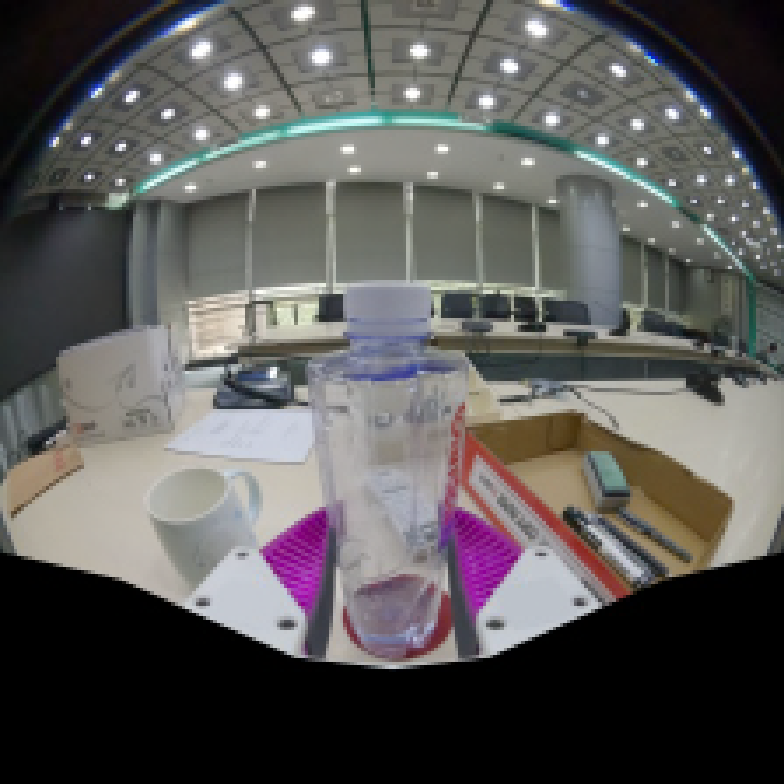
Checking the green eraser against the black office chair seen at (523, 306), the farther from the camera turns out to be the black office chair.
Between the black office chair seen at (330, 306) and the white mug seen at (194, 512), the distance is 177 in.
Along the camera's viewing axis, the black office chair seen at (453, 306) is 192 in out.
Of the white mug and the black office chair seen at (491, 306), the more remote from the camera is the black office chair.
